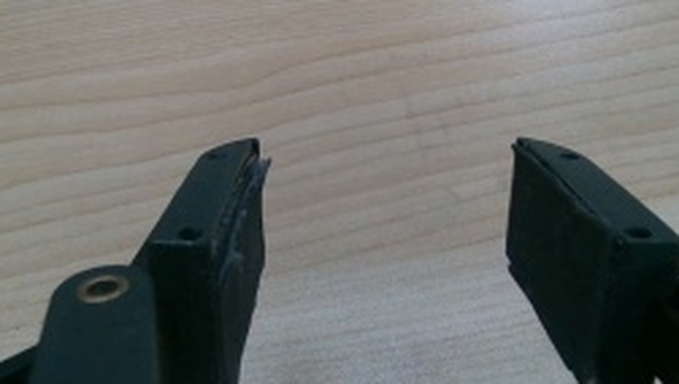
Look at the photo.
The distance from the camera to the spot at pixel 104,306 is 6.5 cm.
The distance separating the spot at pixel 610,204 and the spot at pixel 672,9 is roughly 16.3 cm.
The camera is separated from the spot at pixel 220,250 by 7.6 cm.
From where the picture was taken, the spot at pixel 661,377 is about 7.7 cm away.
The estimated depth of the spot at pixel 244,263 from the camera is 8.7 cm.
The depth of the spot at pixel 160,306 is 7.4 cm.
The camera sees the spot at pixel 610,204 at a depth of 8.1 cm.
